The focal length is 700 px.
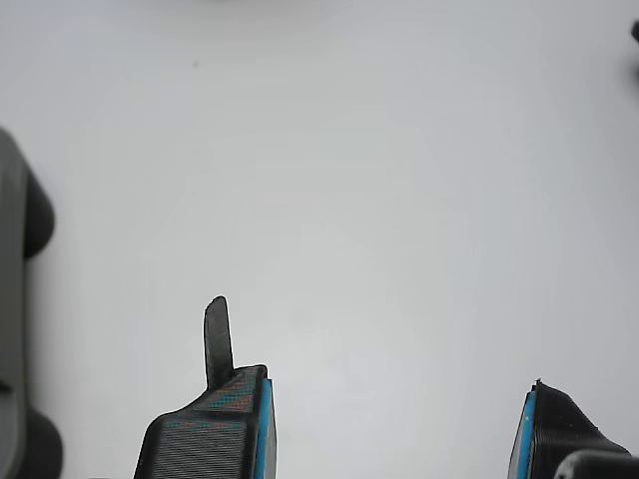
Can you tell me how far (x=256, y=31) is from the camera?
38.0 cm

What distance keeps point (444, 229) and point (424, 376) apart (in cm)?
7.4

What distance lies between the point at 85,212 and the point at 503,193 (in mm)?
210

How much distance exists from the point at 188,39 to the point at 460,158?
0.172m

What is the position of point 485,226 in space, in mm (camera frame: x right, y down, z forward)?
(74, -14, 326)

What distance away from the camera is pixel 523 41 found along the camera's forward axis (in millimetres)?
383

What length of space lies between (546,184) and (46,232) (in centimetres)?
25.4

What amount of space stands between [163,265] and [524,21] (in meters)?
0.262

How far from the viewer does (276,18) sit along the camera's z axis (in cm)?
38.5

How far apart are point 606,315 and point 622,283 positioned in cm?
2.1

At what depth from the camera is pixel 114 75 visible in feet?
1.199

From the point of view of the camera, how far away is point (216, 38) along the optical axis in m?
0.378

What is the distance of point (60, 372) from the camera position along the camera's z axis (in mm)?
289

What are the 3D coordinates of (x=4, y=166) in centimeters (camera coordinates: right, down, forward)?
(-14.6, -4.0, 27.2)

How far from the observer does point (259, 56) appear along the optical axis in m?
0.371

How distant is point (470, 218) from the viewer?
1.074 ft

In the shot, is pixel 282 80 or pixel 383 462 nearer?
pixel 383 462

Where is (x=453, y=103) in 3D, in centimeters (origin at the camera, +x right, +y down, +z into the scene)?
(6.6, -8.2, 35.9)

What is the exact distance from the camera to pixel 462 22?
388mm
